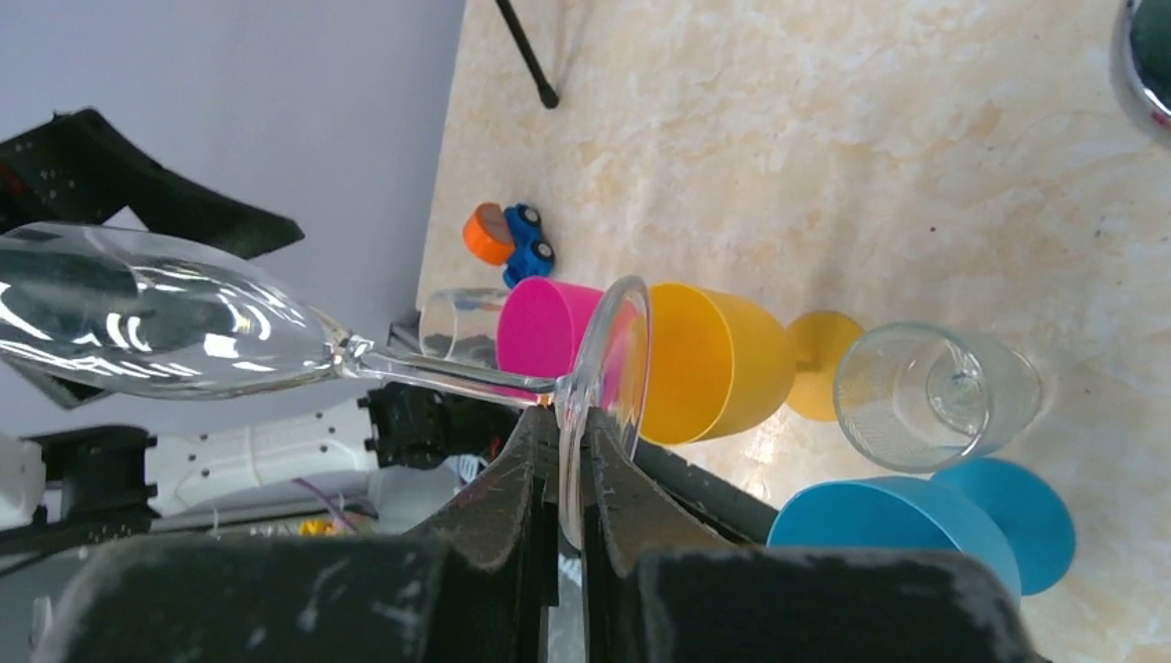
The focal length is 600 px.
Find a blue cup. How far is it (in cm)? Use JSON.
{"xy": [884, 511], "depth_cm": 23.1}
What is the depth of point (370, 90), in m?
0.815
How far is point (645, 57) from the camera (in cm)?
54.9
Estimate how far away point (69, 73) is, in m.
0.622
